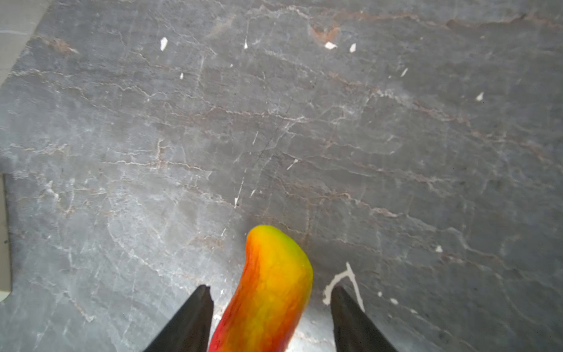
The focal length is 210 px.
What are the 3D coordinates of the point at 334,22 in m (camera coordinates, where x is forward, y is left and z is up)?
(0.131, -0.034, 0.091)

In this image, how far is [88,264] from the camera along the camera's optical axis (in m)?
0.152

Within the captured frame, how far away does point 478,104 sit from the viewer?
0.112 metres

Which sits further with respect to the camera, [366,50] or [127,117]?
[127,117]

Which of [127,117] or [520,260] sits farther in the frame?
[127,117]

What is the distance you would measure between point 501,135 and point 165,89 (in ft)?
0.687

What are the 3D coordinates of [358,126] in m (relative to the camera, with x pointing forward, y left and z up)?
(0.122, -0.045, 0.027)

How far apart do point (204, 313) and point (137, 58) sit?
0.182 m

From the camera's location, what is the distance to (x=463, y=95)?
11.3 cm

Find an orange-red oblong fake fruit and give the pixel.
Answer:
(276, 258)

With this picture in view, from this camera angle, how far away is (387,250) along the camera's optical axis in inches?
4.45

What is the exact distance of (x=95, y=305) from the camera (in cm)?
14.7

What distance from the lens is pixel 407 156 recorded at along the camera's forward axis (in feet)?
0.380

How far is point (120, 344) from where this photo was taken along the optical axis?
0.140 m

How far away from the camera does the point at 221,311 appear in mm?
127

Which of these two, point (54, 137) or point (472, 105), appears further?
point (54, 137)

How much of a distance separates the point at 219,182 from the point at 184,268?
0.193 ft

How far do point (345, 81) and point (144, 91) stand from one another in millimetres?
149
